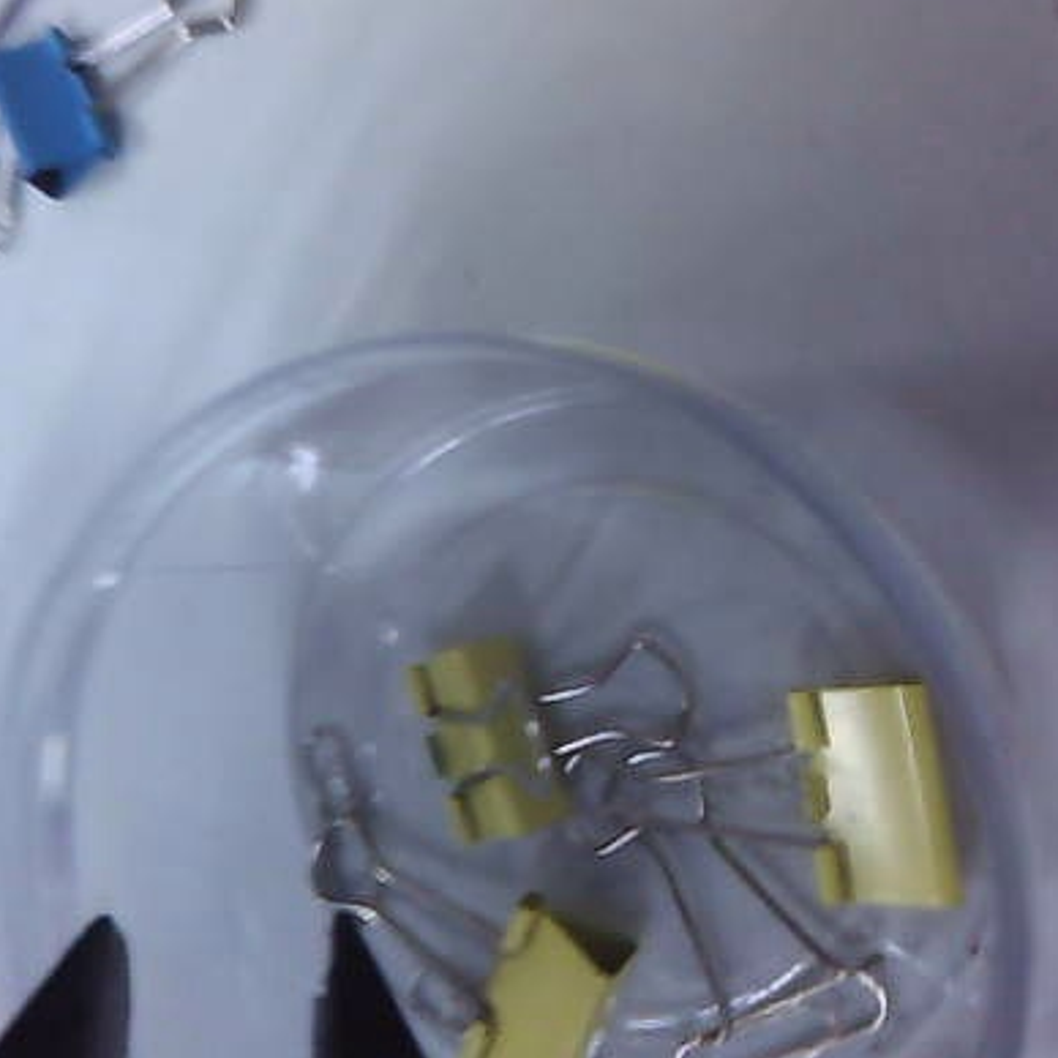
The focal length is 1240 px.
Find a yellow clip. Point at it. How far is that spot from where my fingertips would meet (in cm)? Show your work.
Where the fingertips would meet: at (232, 931), depth ≈ 9.6 cm
Yellow clip: at (868, 740), depth ≈ 15.0 cm
Ahead = object depth - fingertip depth = 15.0 - 9.6 = 5.4 cm
Right of the fingertips ≈ 7.2 cm
Down from the fingertips ≈ -0.2 cm
Distance = √(ahead² + right² + down²) = √(5.4² + 7.2² + (-0.2)²) = 9.0 cm
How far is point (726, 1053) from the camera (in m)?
0.162
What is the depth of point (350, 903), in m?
0.187
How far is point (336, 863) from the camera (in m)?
0.189
